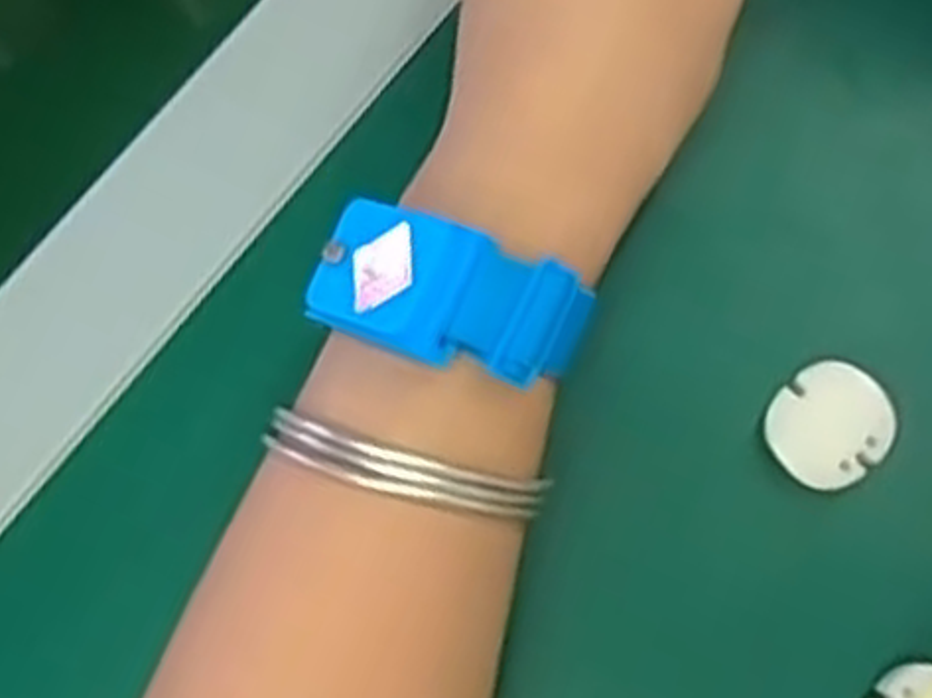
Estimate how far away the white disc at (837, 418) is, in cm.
31.7
